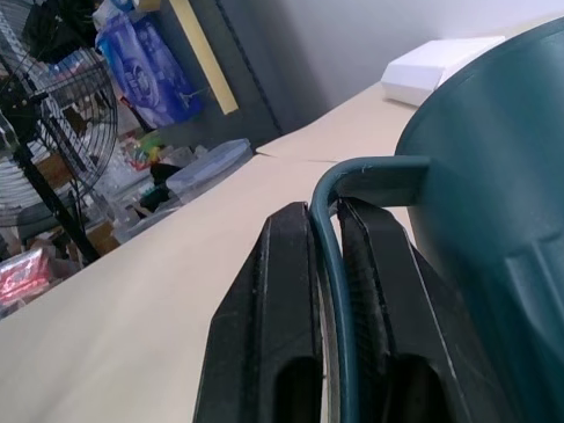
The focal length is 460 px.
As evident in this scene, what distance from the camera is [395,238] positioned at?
2.99 inches

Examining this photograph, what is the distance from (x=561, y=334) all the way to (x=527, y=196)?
24mm

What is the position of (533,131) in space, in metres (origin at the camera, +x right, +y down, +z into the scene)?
(0.047, -0.015, 0.083)

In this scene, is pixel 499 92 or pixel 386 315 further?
pixel 499 92

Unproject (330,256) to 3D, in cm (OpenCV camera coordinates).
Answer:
(0.8, 0.7, 7.4)

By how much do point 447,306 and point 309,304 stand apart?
0.064 feet

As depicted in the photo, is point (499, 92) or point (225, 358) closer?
point (225, 358)

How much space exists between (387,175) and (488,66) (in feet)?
0.098

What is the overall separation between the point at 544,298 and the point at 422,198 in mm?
33

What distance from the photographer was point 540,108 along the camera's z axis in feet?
0.272

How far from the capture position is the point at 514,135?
0.277 feet

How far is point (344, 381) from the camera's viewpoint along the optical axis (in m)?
0.064

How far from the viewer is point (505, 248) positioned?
8.0 centimetres

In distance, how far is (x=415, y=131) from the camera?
0.330 ft

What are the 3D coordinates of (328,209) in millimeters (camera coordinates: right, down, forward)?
(9, 0, 85)

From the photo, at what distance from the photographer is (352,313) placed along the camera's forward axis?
69mm

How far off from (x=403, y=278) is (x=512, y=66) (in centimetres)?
5.1

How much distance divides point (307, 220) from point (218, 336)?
0.027 m

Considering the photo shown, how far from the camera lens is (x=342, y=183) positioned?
9.3 cm

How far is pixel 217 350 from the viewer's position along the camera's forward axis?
0.206 ft
